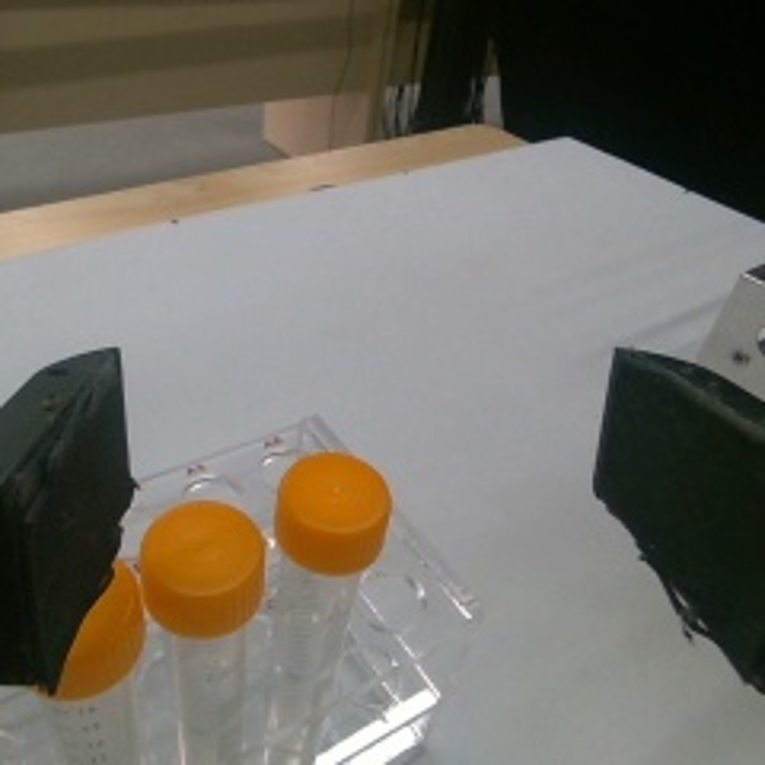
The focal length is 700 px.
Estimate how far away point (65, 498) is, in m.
0.073
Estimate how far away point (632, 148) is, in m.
1.247
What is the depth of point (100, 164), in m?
2.161
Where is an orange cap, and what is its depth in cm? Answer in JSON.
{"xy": [202, 553], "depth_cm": 11.3}
